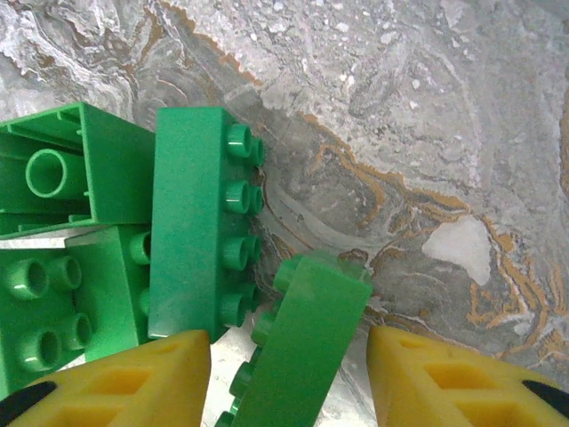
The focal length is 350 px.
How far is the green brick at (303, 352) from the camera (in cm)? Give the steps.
True size ≈ 2.4 cm
Edge pixels: (252, 331), (339, 367)
Size in the image = √((339 − 252)² + (367 − 331)²) = 94 px
Distance = focal length × true size ÷ size in the image = 350 × 2.4 ÷ 94 = 8.9 cm
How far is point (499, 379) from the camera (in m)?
0.063
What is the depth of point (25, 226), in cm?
9.6
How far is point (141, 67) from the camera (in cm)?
13.3
